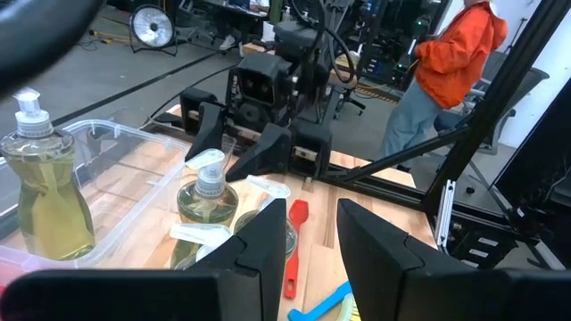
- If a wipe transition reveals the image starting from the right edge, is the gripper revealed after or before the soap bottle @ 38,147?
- Before.
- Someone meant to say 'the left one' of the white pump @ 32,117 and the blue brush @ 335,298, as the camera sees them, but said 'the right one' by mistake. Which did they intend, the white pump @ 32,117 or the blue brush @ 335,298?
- The white pump.
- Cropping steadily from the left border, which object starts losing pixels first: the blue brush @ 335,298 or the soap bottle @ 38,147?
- The soap bottle.
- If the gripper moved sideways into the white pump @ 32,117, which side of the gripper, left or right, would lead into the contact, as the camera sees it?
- Left.
